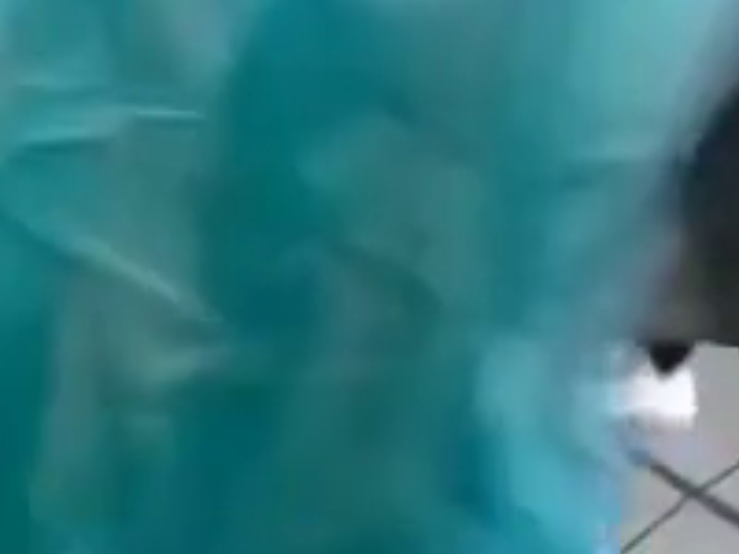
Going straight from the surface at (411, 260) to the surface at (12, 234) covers 3.7 centimetres.
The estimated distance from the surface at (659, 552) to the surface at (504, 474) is 250.9 centimetres.
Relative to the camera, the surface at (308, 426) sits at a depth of 11.4 centimetres.
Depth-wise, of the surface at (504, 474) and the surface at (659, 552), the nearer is the surface at (504, 474).
